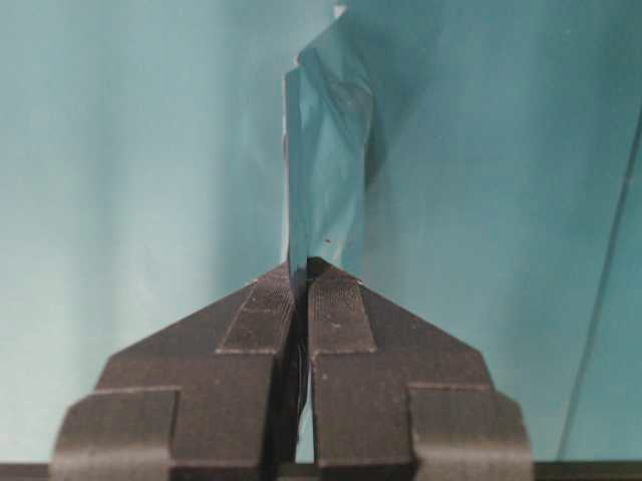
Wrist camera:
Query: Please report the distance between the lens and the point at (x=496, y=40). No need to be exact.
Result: 268 mm.
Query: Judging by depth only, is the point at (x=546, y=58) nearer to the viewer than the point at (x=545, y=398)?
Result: Yes.
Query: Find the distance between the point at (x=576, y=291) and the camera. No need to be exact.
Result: 315 mm.
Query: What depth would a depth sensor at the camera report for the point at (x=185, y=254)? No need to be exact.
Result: 297 mm.
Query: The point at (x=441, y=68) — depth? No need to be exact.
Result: 271 mm.
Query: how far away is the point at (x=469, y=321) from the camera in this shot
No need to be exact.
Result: 318 mm.
